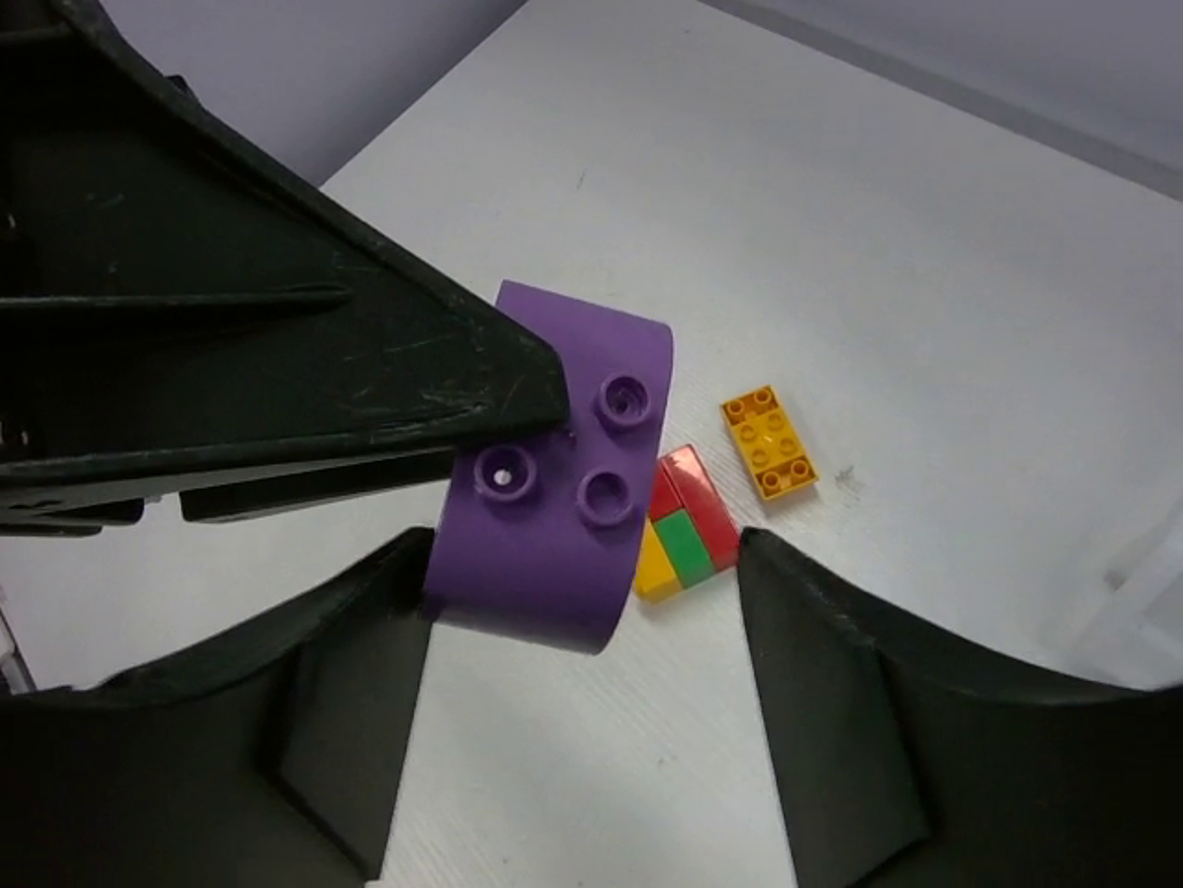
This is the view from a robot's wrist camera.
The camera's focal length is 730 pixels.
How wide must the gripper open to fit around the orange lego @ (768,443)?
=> 31 mm.
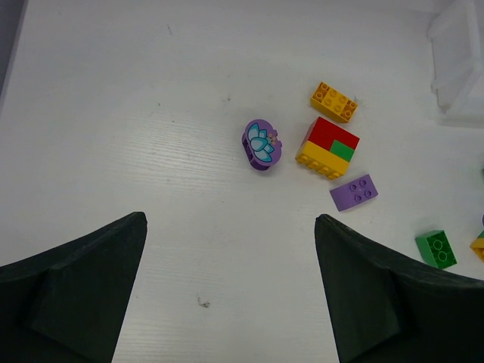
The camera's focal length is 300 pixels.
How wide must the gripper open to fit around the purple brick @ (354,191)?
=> 31 mm.
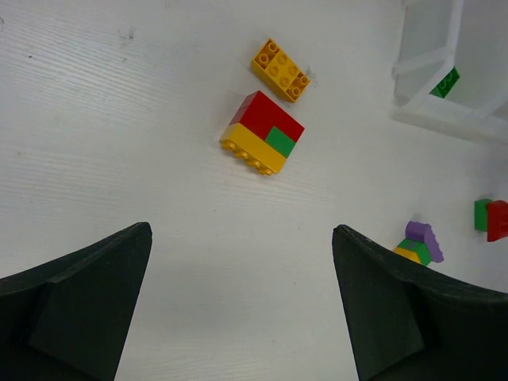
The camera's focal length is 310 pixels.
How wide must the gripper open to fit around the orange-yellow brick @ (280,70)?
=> 35 mm.
